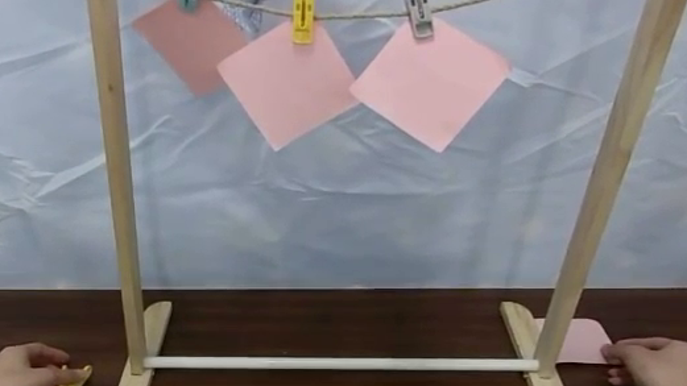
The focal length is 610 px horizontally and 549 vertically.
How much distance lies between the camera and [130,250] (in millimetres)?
523

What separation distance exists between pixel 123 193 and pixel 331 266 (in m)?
0.303

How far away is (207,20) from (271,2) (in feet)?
0.245

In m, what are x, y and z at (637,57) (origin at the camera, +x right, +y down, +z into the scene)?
(0.189, -0.096, 0.430)

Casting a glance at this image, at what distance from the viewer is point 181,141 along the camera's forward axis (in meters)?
0.578

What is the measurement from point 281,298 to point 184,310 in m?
0.121

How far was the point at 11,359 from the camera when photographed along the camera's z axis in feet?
1.764

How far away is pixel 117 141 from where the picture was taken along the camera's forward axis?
0.460 metres

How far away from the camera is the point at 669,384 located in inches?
21.47

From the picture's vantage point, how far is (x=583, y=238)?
0.517 metres

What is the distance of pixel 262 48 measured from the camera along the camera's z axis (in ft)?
1.369

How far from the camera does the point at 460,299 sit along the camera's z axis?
2.510 feet

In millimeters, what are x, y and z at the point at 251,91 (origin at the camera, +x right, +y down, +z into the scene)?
(-63, -76, 423)

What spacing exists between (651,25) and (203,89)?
310 mm

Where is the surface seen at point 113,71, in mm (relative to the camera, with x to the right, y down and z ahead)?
(-163, -95, 433)

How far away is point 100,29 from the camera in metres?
0.409
